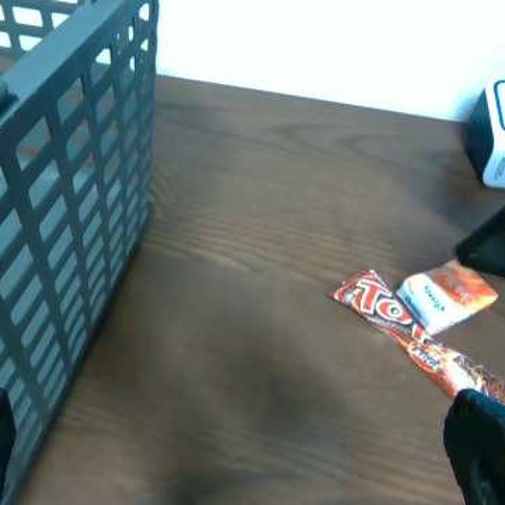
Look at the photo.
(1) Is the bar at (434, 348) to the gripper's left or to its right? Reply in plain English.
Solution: To line up with the bar at (434, 348), the gripper must shift right.
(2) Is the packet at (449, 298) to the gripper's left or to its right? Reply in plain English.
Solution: To line up with the packet at (449, 298), the gripper must shift right.
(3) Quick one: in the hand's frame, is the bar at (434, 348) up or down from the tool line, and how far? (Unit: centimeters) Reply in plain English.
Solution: The TCP, moving up or down in the end effector's frame to center on the bar at (434, 348), needs to go 17.0cm down.
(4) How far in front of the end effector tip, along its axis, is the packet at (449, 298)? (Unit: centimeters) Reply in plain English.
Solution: Only counting the approach direction, the packet at (449, 298) is forward of the fingertip plane by 27.5cm.
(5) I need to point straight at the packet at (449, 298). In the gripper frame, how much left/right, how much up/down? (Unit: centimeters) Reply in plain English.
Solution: To line the gripper up with the packet at (449, 298) in its own frame, it should move 19.9cm right and 14.2cm down.
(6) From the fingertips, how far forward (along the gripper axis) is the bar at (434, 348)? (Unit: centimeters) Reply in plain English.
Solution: Only counting the approach direction, the bar at (434, 348) is forward of the fingertip plane by 24.0cm.
